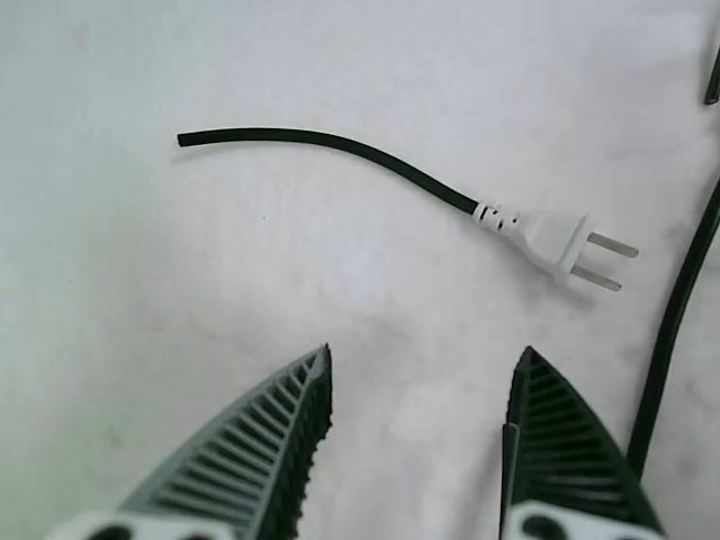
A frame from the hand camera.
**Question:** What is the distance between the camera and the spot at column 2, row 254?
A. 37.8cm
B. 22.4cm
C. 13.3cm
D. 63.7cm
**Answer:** B

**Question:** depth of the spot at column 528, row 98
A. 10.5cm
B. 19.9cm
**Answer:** B

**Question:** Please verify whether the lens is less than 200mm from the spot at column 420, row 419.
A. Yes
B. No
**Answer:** A

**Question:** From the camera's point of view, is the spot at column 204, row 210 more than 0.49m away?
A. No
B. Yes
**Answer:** A

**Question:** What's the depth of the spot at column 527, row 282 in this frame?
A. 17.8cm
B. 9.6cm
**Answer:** A

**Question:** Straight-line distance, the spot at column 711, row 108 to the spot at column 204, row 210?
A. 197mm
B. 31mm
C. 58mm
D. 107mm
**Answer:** A

